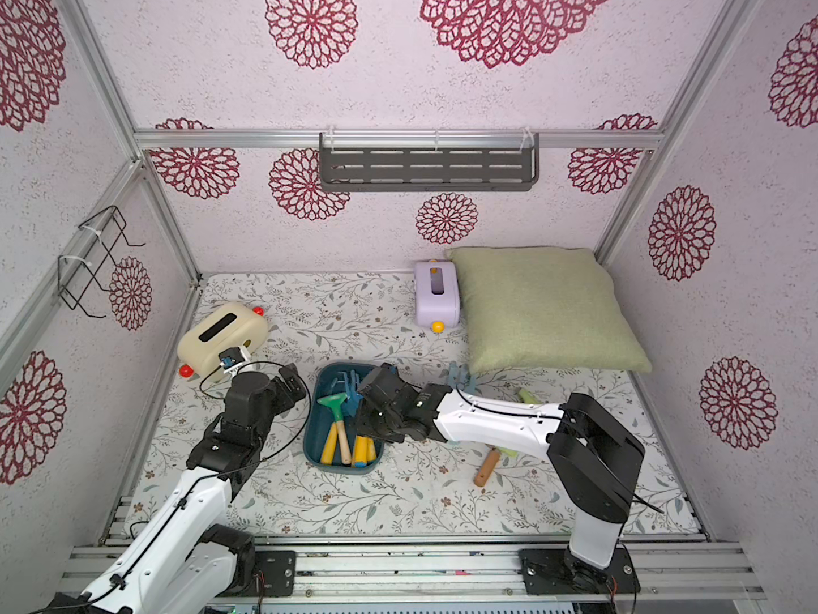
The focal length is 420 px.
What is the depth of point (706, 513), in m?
0.871
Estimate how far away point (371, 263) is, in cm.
125.8
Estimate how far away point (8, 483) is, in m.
0.649
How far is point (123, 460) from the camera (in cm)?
93.9
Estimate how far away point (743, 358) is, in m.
0.782
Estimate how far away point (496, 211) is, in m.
1.134
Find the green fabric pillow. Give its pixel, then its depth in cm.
(525, 310), 98.5 cm
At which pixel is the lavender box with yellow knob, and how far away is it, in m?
(437, 295), 1.057 m
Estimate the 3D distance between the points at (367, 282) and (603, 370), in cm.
65.5
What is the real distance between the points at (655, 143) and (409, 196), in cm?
57.1
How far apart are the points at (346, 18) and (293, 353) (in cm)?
72.4
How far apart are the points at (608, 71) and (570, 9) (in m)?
0.159
